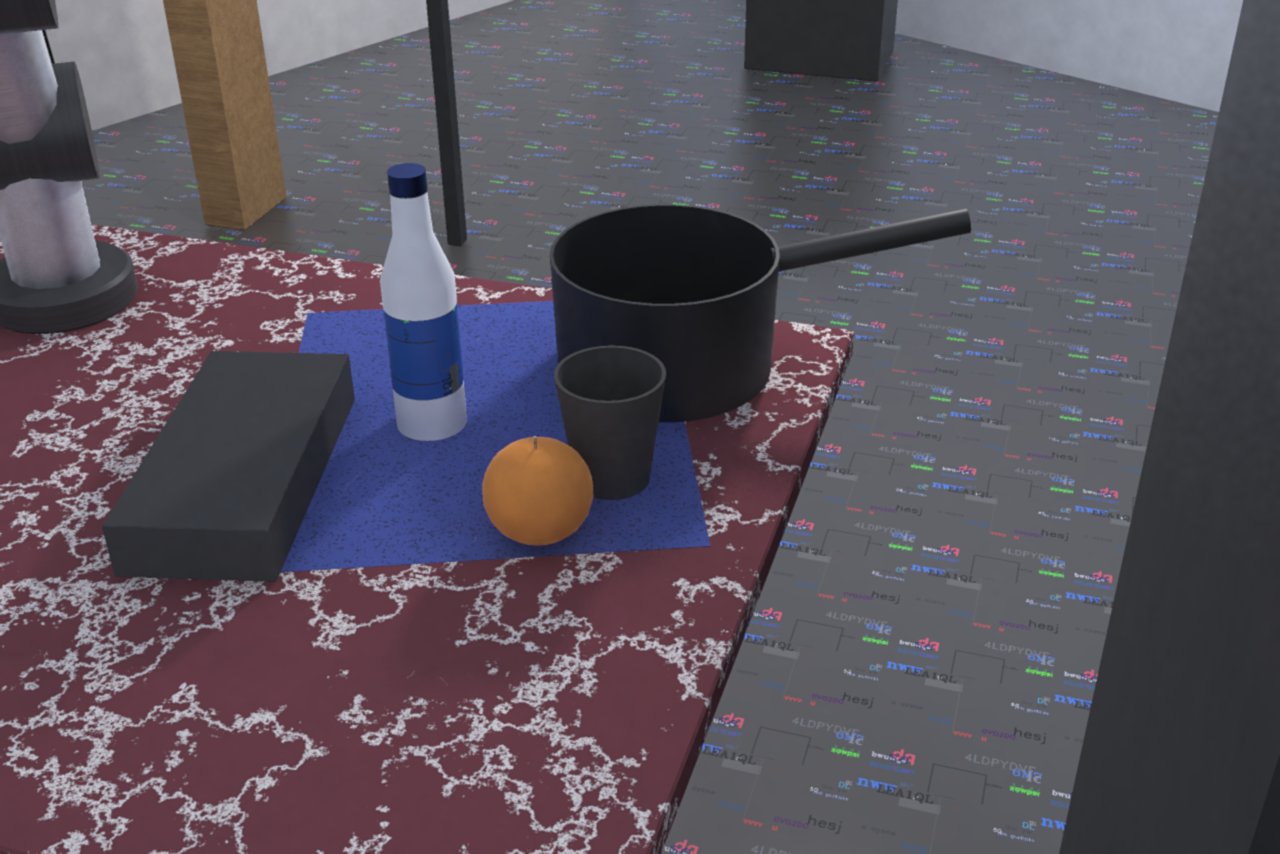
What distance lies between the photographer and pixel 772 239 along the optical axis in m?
1.286

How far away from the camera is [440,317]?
3.844 feet

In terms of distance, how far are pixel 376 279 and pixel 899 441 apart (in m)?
1.309

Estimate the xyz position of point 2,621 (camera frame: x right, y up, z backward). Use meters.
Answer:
(-0.454, -0.139, -1.036)

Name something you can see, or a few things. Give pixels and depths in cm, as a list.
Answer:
- box [232,469]: 111.0 cm
- cup [612,425]: 110.3 cm

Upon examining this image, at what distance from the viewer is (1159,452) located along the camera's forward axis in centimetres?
122.4

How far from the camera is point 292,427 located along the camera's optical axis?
1159 mm

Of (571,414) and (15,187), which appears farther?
(15,187)

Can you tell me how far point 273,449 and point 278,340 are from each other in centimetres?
26.9

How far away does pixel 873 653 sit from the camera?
2.093 metres

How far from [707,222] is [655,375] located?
10.10 inches

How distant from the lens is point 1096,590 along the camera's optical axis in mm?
2208

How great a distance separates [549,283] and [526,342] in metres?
1.727

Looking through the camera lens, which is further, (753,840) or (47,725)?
(753,840)

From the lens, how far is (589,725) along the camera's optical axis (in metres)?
0.944

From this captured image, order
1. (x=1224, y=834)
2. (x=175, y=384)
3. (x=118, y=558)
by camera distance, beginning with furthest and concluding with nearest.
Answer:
(x=175, y=384) > (x=118, y=558) > (x=1224, y=834)

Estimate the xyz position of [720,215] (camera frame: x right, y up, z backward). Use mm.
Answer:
(74, 194, -1337)

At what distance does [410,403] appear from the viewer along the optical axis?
121.0cm
